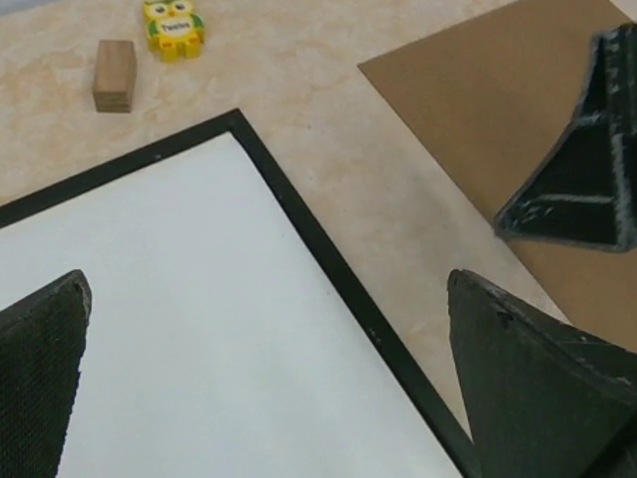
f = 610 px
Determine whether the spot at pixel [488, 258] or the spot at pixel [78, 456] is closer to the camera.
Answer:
spot at pixel [78, 456]
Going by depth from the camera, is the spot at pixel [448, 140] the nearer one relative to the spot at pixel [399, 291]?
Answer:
No.
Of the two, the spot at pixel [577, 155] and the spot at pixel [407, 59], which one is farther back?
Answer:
spot at pixel [407, 59]
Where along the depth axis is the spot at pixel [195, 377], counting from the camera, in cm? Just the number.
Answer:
42.3
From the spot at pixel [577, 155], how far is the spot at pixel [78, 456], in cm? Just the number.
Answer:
34.4
